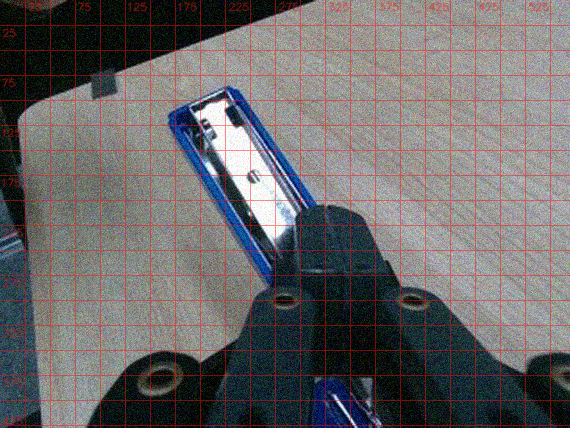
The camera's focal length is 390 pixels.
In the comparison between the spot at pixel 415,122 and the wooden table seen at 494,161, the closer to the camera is the wooden table seen at 494,161.
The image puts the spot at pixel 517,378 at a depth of 0.057m.
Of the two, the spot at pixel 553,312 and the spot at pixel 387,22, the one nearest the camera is the spot at pixel 553,312.
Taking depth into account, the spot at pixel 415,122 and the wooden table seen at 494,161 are 0.054m apart.
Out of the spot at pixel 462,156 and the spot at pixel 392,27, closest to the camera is the spot at pixel 462,156.
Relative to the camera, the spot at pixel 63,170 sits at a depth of 0.259m.
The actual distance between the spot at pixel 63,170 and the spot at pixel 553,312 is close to 0.282m.
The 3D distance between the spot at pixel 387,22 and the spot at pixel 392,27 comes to 0.013m.
